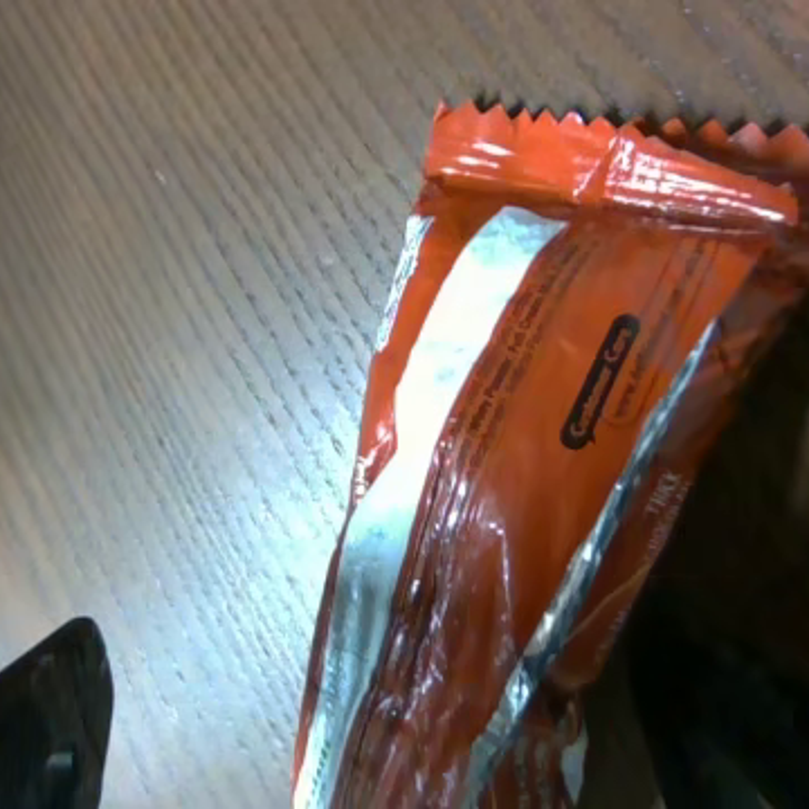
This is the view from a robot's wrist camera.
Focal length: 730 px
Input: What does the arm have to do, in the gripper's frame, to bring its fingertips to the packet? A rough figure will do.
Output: It's 29 mm right, 53 mm up and 7 mm forward.
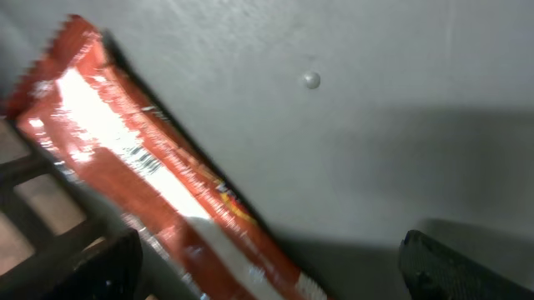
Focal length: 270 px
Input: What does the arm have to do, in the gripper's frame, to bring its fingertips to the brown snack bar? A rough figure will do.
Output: It's 75 mm left, 40 mm up and 33 mm forward.
